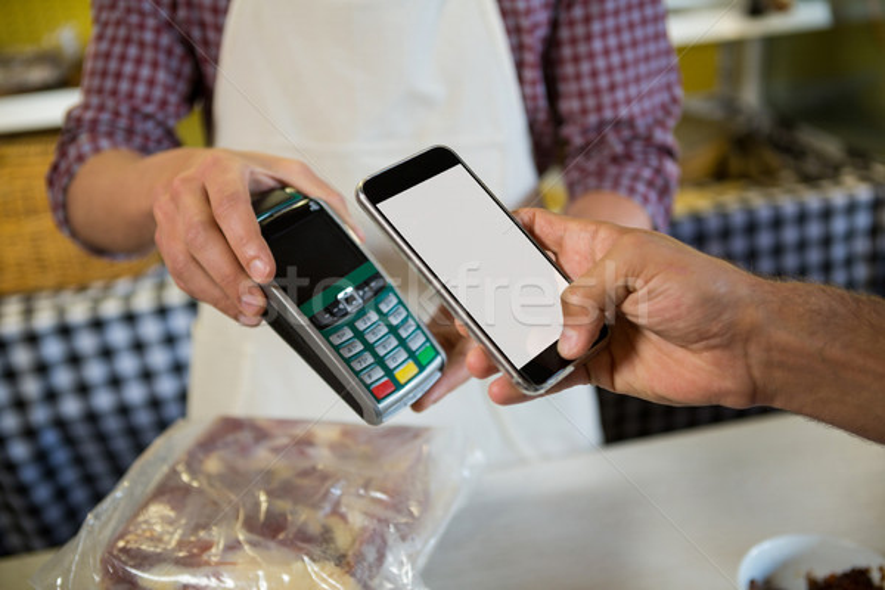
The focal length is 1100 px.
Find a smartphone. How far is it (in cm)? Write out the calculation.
Location: (475, 261)
Edges: (396, 164), (567, 373)
Size in the image = √((567 - 396)² + (373 - 164)²) = 270 px
Real size ≈ 14.2 cm
Distance = focal length × real size / size in the image = 1100 × 14.2 / 270 = 57.9 cm
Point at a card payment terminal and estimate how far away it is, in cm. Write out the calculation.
Location: (341, 310)
Edges: (264, 192), (406, 404)
Size in the image = √((406 - 264)² + (404 - 192)²) = 255 px
Real size ≈ 13.3 cm
Distance = focal length × real size / size in the image = 1100 × 13.3 / 255 = 57.4 cm
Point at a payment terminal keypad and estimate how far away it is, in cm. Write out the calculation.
Location: (376, 337)
Edges: (344, 295), (412, 378)
Size in the image = √((412 - 344)² + (378 - 295)²) = 107 px
Real size ≈ 5.6 cm
Distance = focal length × real size / size in the image = 1100 × 5.6 / 107 = 57.6 cm
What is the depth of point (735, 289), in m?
0.515
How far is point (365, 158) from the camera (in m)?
0.692
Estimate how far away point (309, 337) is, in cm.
56.5
